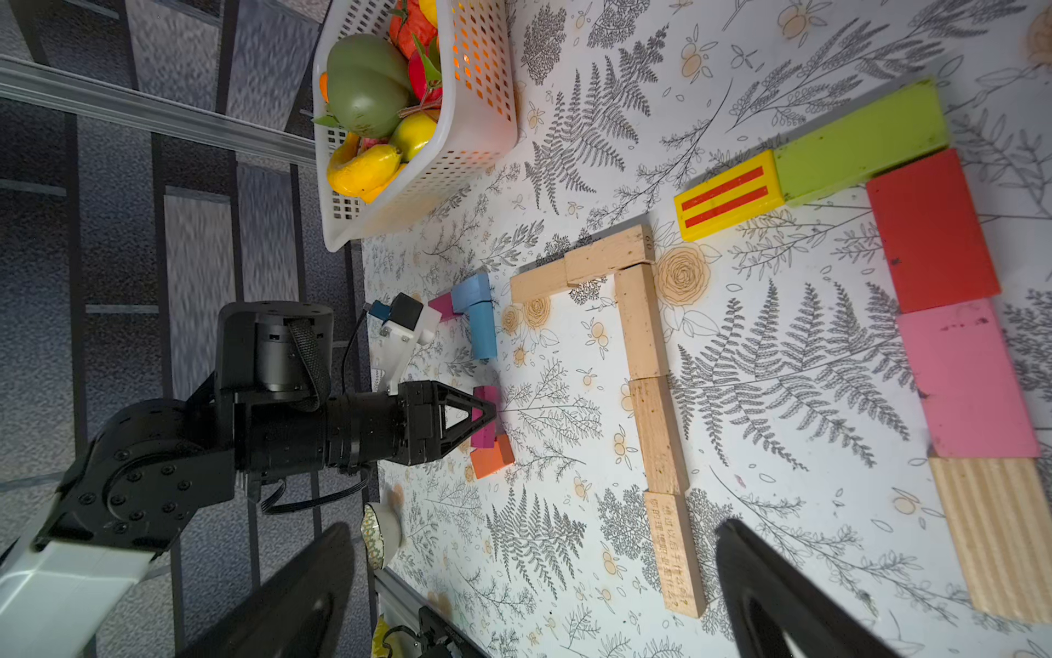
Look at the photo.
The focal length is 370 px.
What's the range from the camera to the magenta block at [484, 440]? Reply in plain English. The z-distance from the camera to the magenta block at [484, 440] is 406 mm.
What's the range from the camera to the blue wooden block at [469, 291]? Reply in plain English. The z-distance from the camera to the blue wooden block at [469, 291] is 426 mm.
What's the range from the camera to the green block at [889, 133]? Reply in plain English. The z-distance from the camera to the green block at [889, 133] is 169 mm.
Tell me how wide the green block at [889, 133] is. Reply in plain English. For the green block at [889, 133], the width is 31 mm.
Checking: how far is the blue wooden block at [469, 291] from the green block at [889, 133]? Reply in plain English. The straight-line distance between the blue wooden block at [469, 291] and the green block at [889, 133] is 351 mm.
